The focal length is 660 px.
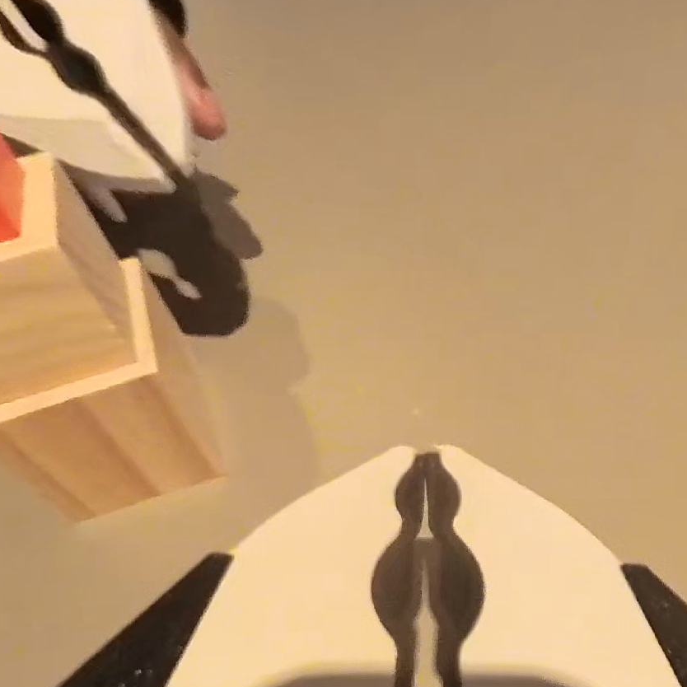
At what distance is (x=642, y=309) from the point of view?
0.233 metres

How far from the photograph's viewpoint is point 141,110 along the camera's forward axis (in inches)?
8.11

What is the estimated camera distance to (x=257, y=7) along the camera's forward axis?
1.485ft

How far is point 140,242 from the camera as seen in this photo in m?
0.318

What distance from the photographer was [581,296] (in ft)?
0.798

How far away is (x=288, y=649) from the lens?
0.074 metres

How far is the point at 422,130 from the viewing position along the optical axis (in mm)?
335

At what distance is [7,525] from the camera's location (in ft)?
0.738

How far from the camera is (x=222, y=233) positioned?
0.311 metres
